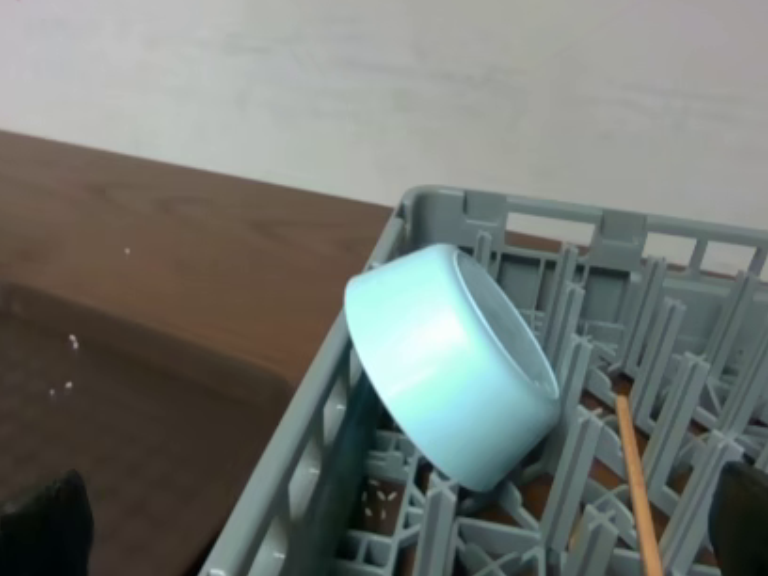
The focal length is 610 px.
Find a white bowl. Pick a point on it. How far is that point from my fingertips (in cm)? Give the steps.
Where the fingertips would meet: pixel (399, 518), depth ~ 9.5 cm
White bowl: pixel (452, 366), depth ~ 23.9 cm
Ahead = object depth - fingertip depth = 23.9 - 9.5 = 14.4 cm
Right of the fingertips ~ 2.0 cm
Down from the fingertips ~ -0.7 cm
Total distance = sqrt(ahead**2 + right**2 + down**2) = sqrt(14.4**2 + 2.0**2 + (-0.7)**2) = 14.6 cm
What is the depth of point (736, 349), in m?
0.416
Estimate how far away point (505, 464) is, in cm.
25.6
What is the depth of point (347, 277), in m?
0.515
